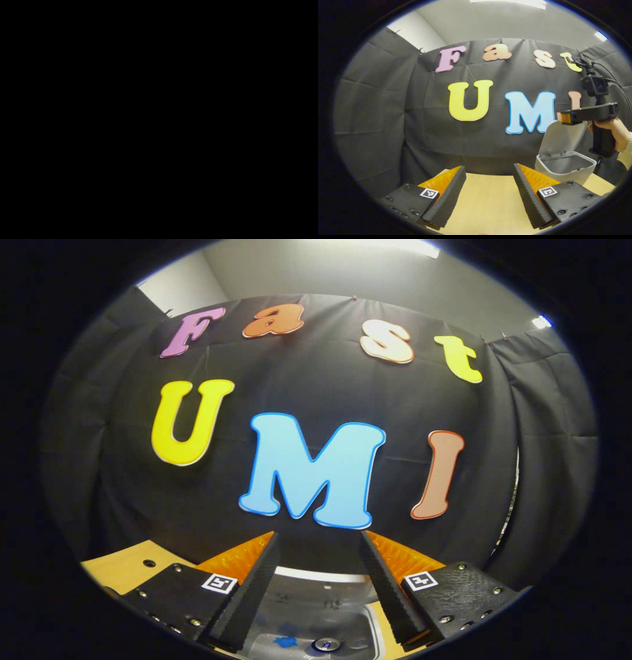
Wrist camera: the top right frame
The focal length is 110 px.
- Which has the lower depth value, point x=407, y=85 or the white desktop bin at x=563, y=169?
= white desktop bin at x=563, y=169
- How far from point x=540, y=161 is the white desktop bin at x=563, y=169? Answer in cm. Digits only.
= 19.5
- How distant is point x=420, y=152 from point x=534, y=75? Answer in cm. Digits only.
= 129.6
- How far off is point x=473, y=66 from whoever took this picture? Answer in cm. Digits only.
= 84.6
